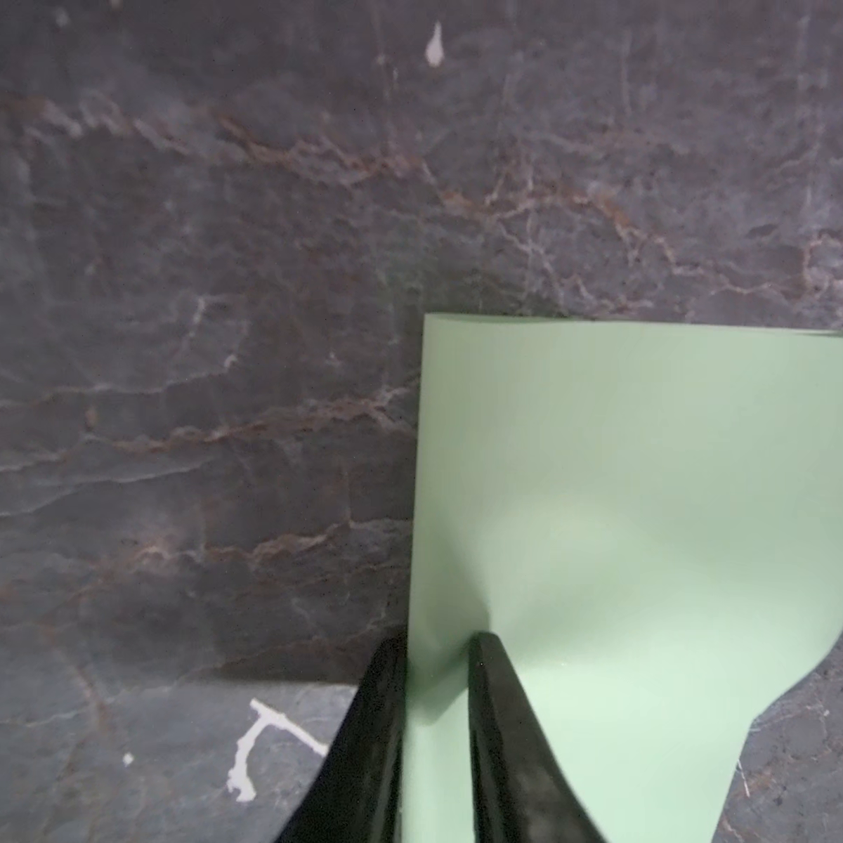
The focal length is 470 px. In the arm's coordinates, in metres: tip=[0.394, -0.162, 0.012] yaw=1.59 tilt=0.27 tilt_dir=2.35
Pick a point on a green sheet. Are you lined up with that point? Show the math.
Green sheet: pixel (641, 487)
Spot straight below the gripper: (430, 665)
Gap right in the picture ≈ 0.043 m
Gap up in the picture ≈ 0.034 m
Picture right, in the arm's axes = (cos(yaw), sin(yaw)) = (cos(1.59), sin(1.59)) = (-0.019, 1.000)
Picture up, in the arm's axes = (-sin(yaw), cos(yaw)) = (-1.000, -0.019)
Move = gap right · picture right + gap up · picture up = 0.043 · (-0.019, 1.000) + 0.034 · (-1.000, -0.019) = (-0.035, 0.042) m
New position = tip + move = (0.394, -0.162) + (-0.035, 0.042) = (0.359, -0.120) m
Length of the move = √((-0.035)² + 0.042²) = 0.055 m
Lined up (within 0.02 m)? 0.055 ≥ 0.02, so no
